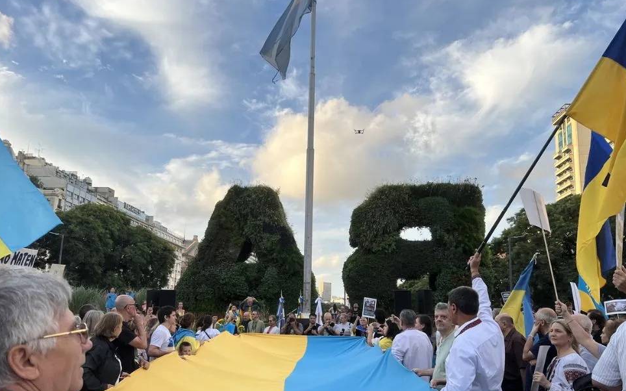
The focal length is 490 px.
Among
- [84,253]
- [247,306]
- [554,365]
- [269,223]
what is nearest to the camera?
[554,365]

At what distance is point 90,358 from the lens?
4.82 meters

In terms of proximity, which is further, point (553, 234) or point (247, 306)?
point (553, 234)

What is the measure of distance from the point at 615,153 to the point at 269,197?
976 inches

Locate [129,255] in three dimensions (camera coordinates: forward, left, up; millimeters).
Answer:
(55783, 20868, -6831)

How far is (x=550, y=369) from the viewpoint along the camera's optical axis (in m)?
5.43

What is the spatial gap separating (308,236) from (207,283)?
13138 mm

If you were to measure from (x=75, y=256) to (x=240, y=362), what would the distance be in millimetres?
46682

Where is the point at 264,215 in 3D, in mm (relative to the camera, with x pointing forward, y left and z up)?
(28405, 2799, -1144)

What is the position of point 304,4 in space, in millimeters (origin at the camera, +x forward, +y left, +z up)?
(18323, 330, 7126)

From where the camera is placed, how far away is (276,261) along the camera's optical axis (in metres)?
28.0

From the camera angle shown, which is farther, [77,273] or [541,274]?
[77,273]

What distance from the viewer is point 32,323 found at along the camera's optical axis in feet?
5.97

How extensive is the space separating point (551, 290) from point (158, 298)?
30487mm

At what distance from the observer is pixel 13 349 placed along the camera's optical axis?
1737 mm

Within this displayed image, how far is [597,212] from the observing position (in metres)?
5.50

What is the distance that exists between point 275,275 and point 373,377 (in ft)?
70.7

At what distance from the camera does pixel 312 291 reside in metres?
27.8

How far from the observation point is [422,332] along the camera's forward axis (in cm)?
713

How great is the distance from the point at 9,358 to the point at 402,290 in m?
13.4

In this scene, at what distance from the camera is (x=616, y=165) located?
14.5ft

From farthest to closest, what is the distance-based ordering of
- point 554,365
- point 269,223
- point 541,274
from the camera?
point 541,274, point 269,223, point 554,365
